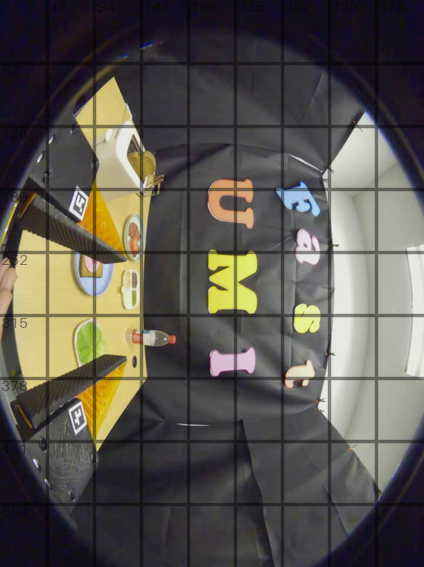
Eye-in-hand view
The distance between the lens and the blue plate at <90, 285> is 407 mm.
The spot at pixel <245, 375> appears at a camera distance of 1022 mm.
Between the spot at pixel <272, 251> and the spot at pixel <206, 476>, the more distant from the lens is the spot at pixel <272, 251>.
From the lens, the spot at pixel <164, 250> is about 1033 mm away.
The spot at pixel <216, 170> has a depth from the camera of 1038 mm.
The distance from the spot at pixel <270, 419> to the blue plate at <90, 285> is 1338 mm.
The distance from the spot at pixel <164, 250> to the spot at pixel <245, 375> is 911 mm.
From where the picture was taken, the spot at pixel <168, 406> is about 958 mm away.
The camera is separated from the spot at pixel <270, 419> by 961 mm.
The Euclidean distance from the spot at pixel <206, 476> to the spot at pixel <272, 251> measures 1309 mm.
